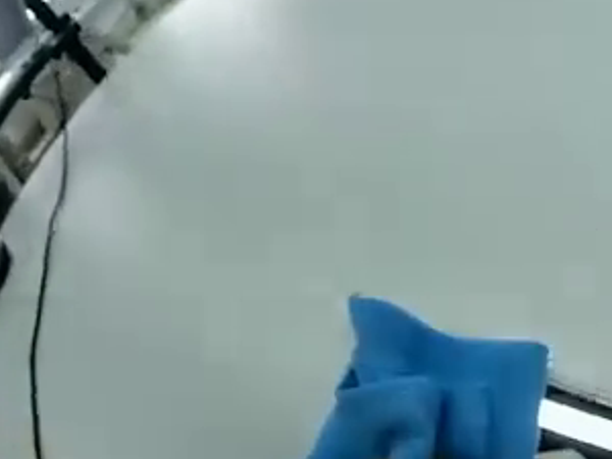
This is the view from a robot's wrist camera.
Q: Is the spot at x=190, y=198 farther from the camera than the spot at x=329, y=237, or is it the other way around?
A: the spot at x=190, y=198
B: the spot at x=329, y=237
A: A
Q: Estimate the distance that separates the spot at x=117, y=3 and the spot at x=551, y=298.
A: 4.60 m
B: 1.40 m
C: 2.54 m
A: A
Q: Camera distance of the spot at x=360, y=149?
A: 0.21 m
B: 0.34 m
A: A
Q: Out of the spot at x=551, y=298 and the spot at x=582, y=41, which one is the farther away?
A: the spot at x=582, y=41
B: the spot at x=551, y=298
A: A
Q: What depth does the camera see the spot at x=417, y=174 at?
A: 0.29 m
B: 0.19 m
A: B
